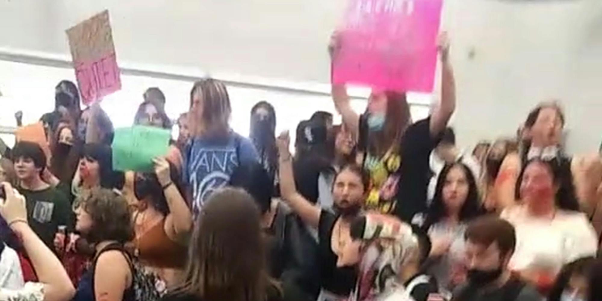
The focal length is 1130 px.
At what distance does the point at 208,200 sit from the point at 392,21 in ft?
5.28

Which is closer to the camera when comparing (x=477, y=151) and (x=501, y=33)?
(x=477, y=151)

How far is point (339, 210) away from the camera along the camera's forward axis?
4.23 metres

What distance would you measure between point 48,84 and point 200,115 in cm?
332

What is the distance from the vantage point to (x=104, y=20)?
16.9ft

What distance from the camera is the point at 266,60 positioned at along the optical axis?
7.70 meters

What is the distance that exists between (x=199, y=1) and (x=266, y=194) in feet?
11.5

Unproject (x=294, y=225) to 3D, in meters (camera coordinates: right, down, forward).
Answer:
(-0.03, 0.29, 4.39)

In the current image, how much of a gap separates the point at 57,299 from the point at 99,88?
1.71 m

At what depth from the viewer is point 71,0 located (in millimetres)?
7789

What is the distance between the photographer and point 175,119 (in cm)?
654

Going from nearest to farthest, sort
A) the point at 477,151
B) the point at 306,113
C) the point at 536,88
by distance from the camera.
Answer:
the point at 477,151, the point at 536,88, the point at 306,113

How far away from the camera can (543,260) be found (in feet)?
12.6

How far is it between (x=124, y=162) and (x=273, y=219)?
693mm

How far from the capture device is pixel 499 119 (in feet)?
22.1

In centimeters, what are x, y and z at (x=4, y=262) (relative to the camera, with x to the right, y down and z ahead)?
(-93, 35, 354)

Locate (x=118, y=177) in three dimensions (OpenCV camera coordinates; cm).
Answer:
(-79, 12, 486)

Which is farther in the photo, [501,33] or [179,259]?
[501,33]

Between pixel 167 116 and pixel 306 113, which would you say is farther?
pixel 306 113

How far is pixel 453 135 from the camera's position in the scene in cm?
485

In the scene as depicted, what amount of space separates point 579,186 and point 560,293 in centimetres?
74

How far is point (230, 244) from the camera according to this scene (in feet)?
9.11

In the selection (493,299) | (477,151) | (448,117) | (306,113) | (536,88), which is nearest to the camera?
(493,299)
